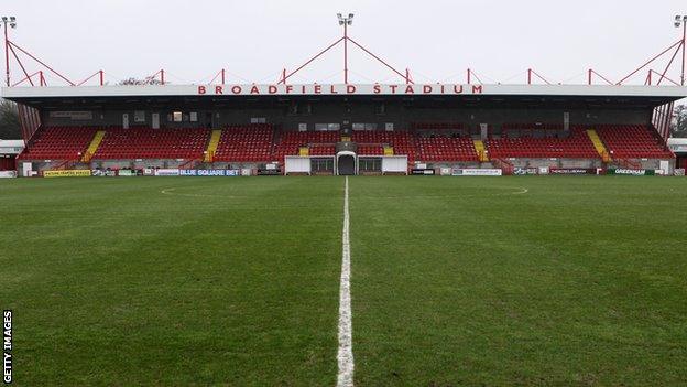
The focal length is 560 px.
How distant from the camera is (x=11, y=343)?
17.1 ft

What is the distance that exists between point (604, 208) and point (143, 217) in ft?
46.5

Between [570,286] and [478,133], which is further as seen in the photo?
[478,133]

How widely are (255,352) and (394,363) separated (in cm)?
124

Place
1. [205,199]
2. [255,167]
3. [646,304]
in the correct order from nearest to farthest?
1. [646,304]
2. [205,199]
3. [255,167]

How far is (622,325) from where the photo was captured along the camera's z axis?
573cm

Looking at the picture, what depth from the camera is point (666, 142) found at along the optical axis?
2479 inches

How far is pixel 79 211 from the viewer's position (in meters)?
18.1

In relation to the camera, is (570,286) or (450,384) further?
(570,286)

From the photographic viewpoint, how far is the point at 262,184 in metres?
35.8

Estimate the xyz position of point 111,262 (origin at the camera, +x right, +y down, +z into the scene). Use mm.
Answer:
(-3765, 1127, 9172)

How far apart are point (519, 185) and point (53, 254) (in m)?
28.3

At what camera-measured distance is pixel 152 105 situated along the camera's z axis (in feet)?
216

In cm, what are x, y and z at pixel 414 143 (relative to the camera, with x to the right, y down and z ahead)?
(797, -556, 6334)

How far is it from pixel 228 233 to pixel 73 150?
184 ft

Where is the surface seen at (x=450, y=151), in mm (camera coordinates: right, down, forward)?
(11633, -4534, 61188)

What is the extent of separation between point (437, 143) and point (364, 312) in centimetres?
5845

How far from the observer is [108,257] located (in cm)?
967

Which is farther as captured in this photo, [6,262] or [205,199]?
[205,199]

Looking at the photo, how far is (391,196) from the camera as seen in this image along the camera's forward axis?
2397cm

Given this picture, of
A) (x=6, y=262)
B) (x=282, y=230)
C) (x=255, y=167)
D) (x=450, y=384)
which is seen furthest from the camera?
(x=255, y=167)

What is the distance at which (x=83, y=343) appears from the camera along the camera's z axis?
5.28 metres

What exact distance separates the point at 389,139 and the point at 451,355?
59.4 meters
